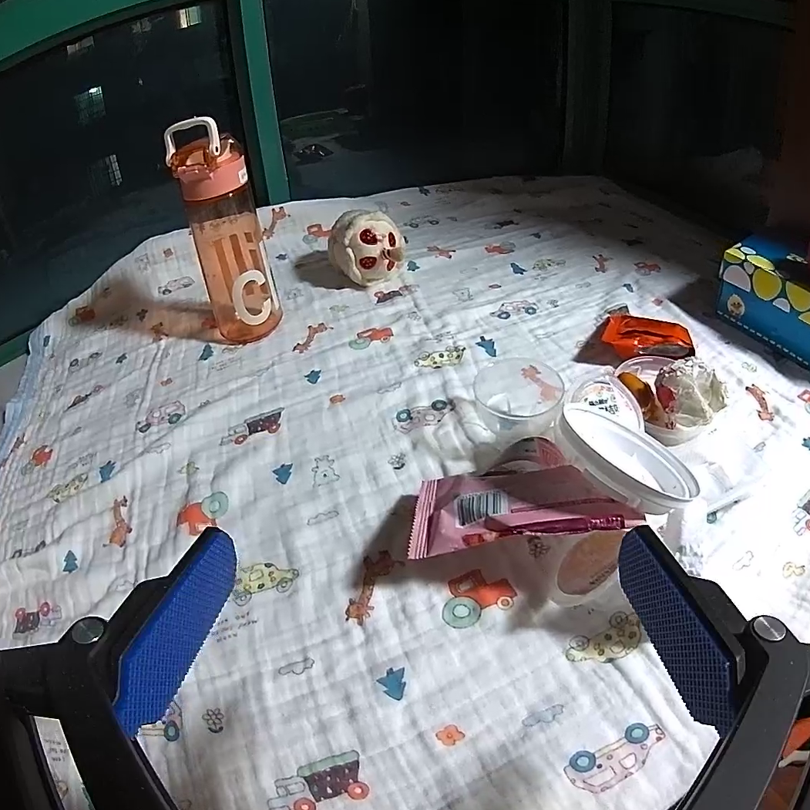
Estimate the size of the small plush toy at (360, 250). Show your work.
Actual size ≈ 8.4 cm
Endpoints: (340, 271), (391, 219)
Apparent size = √((391 − 340)² + (271 − 219)²) = 73 px
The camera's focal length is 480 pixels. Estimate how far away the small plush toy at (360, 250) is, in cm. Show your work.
Distance = focal length × actual size ÷ apparent size = 480 × 8.4 ÷ 73 = 55.2 cm
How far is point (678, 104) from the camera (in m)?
0.638
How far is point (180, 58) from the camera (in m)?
0.453
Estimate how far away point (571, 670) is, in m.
0.221
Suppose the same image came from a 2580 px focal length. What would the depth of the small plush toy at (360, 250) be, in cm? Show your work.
Distance = focal length × actual size ÷ apparent size = 2580 × 8.4 ÷ 73 = 296.9 cm
